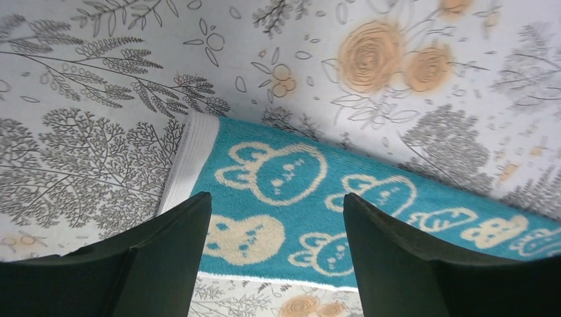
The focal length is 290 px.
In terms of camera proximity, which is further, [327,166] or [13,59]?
[327,166]

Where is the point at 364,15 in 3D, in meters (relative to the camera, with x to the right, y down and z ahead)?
(0.043, -0.076, 0.147)

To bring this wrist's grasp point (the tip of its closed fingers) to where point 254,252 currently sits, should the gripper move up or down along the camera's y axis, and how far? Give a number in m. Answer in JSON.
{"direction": "down", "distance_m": 0.049}

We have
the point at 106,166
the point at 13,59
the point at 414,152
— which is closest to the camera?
the point at 13,59

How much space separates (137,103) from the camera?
14.4cm

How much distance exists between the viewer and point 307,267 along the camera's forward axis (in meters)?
0.237

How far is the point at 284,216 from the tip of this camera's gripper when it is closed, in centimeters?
5.5

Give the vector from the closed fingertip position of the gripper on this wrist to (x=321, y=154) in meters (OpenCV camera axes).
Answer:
(0.027, -0.024, 0.025)

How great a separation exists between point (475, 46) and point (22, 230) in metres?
0.294

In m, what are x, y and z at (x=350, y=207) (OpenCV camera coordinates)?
(0.033, 0.022, 0.135)

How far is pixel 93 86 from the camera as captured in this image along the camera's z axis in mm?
135

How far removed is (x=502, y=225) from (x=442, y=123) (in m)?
0.144

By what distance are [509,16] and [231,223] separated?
21.3cm

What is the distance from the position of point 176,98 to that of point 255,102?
0.041 m

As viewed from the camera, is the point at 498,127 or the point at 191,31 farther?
the point at 498,127

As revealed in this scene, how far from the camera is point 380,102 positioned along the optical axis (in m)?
0.177

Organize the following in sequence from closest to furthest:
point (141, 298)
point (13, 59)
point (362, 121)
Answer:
1. point (141, 298)
2. point (13, 59)
3. point (362, 121)

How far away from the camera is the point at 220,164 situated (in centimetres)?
16.4

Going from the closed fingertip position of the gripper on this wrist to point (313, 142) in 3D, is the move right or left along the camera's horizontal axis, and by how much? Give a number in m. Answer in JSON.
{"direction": "right", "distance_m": 0.021}

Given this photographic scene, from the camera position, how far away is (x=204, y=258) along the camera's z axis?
20.3cm

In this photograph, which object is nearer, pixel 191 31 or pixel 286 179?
pixel 191 31

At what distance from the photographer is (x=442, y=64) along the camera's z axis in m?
0.173

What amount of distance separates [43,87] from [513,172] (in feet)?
1.103

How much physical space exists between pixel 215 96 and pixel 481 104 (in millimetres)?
181

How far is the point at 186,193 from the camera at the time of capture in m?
0.171

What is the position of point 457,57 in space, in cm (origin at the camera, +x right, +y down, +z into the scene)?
(10.8, -6.3, 17.3)

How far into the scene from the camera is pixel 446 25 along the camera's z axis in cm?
16.0
